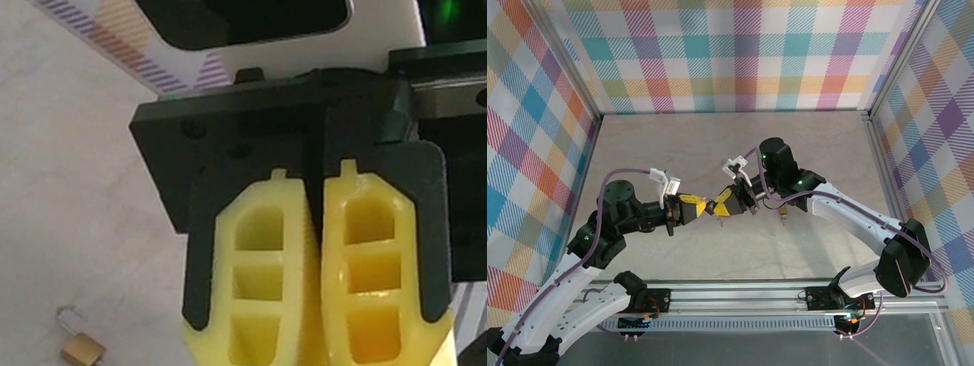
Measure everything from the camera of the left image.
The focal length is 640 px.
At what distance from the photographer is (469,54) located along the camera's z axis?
150 mm

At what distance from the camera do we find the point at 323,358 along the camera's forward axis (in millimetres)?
128

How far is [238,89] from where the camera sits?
161 mm

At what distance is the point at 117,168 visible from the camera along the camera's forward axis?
26.29 inches

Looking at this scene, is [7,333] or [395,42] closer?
[395,42]

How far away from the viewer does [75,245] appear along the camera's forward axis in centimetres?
56.1

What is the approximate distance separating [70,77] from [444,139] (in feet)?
2.171

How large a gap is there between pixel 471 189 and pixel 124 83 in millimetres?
687

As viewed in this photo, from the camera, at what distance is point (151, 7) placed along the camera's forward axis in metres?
0.128

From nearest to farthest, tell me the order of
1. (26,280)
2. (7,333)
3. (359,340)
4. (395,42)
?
(359,340)
(395,42)
(7,333)
(26,280)

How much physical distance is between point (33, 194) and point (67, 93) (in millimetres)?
184

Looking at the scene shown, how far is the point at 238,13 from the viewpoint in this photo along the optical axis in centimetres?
13.0

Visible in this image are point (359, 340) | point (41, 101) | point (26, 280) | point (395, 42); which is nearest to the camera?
point (359, 340)

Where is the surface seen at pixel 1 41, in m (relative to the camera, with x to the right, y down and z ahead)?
(-0.273, -0.158, 0.764)

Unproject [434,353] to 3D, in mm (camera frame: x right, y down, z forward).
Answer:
(35, 31, 112)

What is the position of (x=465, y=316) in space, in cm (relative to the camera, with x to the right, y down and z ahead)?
(26.2, 15.7, 72.5)

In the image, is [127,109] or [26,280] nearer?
[26,280]

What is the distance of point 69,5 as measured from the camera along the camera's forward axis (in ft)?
3.121

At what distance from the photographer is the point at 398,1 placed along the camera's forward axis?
144 millimetres

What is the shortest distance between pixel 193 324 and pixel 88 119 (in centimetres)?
61.3

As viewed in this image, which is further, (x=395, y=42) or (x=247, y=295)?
(x=395, y=42)

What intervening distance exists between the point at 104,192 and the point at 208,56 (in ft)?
1.045

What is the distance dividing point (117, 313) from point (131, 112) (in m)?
0.302
